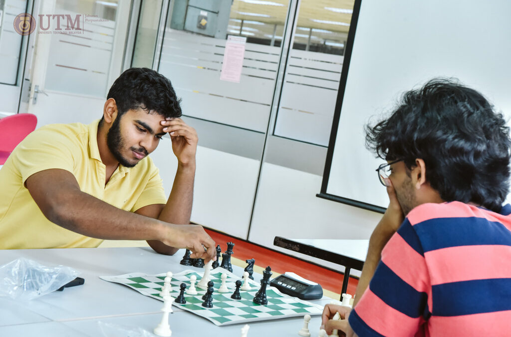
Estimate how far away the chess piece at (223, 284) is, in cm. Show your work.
Edge pixels: (222, 273), (223, 292)
True span ~ 5.7 cm
Span in the image = sqrt((223 - 222)**2 + (292 - 273)**2) = 19 px
Focal length ~ 540 px
Distance = focal length * true span / span in the image = 540 * 5.7 / 19 = 162.0 cm
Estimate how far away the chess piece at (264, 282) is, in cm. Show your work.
Edge pixels: (268, 266), (262, 305)
True span ~ 11.7 cm
Span in the image = sqrt((268 - 262)**2 + (305 - 266)**2) = 39 px
Distance = focal length * true span / span in the image = 540 * 11.7 / 39 = 162.0 cm
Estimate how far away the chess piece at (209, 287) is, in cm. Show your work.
Edge pixels: (211, 281), (204, 300)
True span ~ 5.5 cm
Span in the image = sqrt((211 - 204)**2 + (300 - 281)**2) = 20 px
Distance = focal length * true span / span in the image = 540 * 5.5 / 20 = 148.5 cm
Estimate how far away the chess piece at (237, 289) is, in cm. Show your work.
Edge pixels: (240, 280), (234, 299)
True span ~ 5.8 cm
Span in the image = sqrt((240 - 234)**2 + (299 - 280)**2) = 20 px
Distance = focal length * true span / span in the image = 540 * 5.8 / 20 = 156.6 cm
